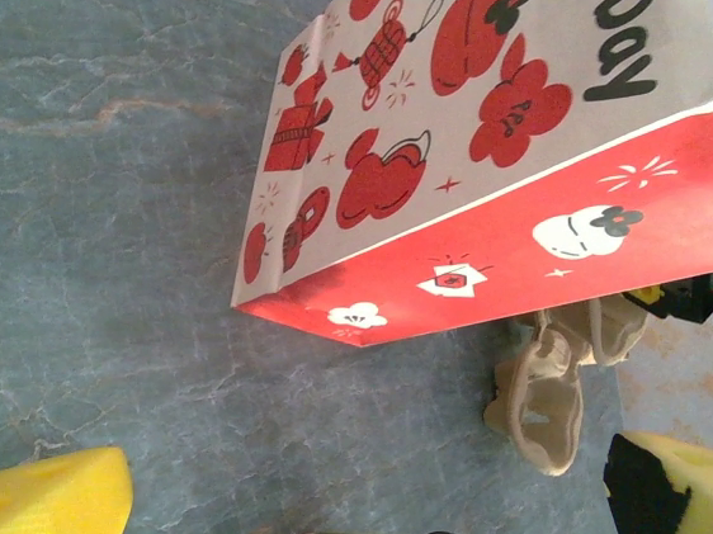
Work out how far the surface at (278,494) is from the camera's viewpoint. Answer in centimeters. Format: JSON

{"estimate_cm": 30.3}

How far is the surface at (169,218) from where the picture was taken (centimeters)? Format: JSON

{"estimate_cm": 29.8}

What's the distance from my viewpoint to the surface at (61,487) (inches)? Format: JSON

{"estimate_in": 3.0}

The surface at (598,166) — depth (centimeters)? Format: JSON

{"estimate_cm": 15.7}

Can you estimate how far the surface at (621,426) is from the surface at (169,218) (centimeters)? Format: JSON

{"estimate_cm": 61.3}

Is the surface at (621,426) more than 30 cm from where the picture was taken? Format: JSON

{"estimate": true}

